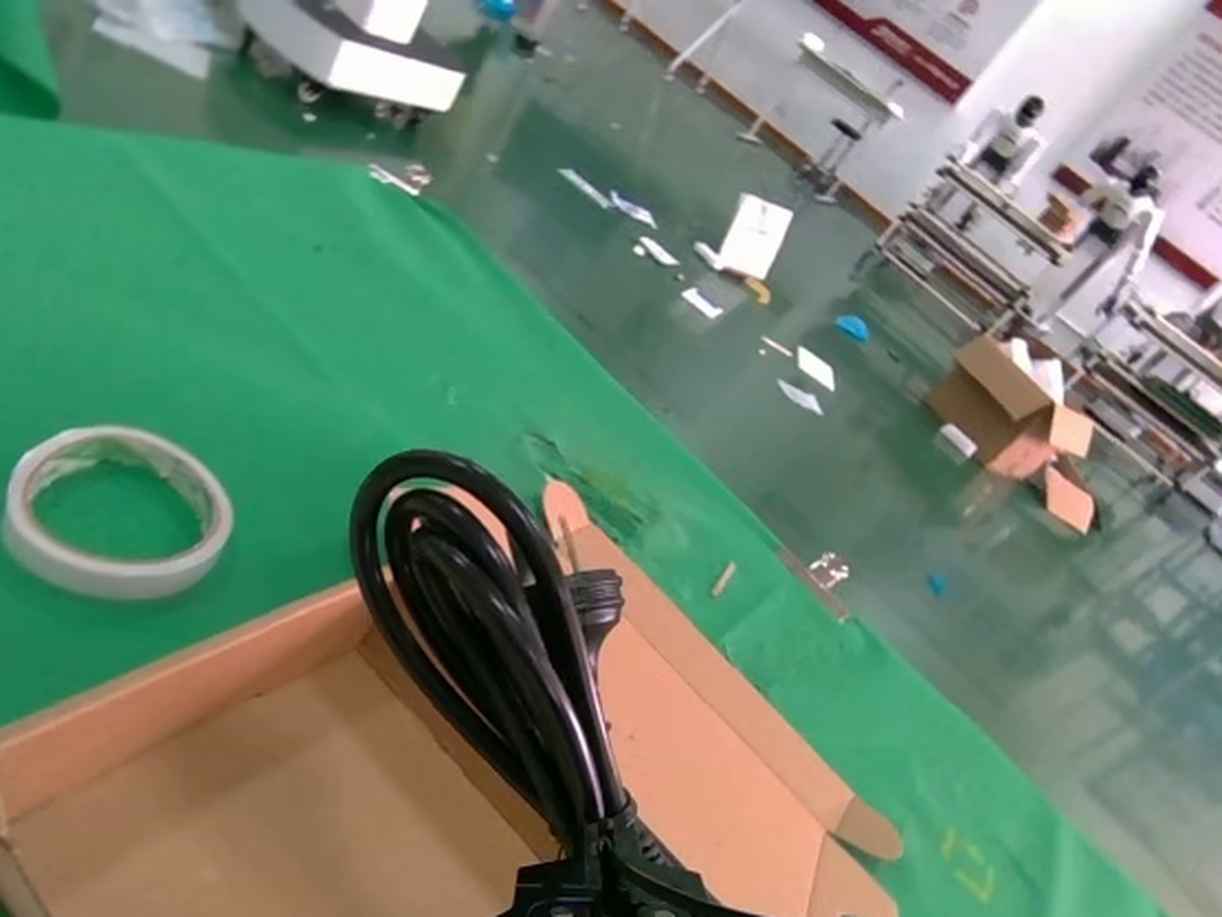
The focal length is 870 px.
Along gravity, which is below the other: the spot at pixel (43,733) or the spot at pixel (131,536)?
spot at pixel (131,536)
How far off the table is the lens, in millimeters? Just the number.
306
